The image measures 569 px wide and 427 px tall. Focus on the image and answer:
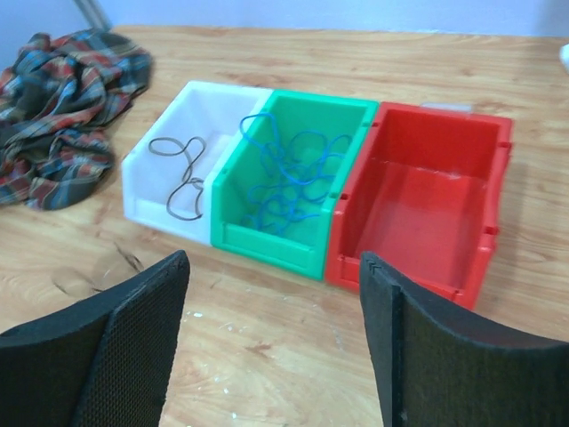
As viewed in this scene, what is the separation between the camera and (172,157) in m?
0.463

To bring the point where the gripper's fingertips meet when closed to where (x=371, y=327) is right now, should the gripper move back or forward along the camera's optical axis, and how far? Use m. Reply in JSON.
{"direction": "back", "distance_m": 0.026}

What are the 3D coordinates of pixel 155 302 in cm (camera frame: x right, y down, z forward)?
(-3.7, 2.5, 11.0)

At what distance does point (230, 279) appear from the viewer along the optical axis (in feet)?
1.288

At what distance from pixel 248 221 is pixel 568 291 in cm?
30.0

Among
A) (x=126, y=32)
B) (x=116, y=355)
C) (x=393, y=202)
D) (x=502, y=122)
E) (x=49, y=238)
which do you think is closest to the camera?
(x=116, y=355)

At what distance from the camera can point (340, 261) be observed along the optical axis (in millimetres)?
322

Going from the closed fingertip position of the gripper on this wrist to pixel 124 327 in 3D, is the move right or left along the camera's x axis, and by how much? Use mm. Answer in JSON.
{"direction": "left", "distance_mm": 34}

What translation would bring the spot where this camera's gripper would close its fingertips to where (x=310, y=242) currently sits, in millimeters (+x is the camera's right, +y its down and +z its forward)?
(31, 11, 245)

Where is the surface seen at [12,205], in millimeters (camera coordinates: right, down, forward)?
(-384, -11, 539)

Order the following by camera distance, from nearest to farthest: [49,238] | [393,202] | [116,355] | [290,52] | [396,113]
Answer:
[116,355] < [396,113] < [393,202] < [49,238] < [290,52]

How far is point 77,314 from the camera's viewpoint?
0.086 metres

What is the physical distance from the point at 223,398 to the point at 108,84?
500mm

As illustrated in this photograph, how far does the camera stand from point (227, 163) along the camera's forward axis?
1.233ft

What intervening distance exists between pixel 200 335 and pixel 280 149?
0.222 meters

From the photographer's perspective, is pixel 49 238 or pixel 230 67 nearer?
pixel 49 238

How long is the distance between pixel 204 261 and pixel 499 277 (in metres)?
0.287

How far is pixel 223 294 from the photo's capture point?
38.4 cm

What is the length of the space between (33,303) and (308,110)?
37.5 cm

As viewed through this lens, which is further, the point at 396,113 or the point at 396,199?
the point at 396,199

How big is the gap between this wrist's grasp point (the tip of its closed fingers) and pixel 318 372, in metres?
0.210

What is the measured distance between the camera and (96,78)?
0.573 metres

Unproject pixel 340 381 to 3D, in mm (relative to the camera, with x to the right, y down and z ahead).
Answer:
(47, 138, 313)

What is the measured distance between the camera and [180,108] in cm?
45.8

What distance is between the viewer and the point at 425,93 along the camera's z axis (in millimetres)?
484

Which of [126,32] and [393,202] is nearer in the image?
[393,202]

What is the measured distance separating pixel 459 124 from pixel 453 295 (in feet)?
0.526
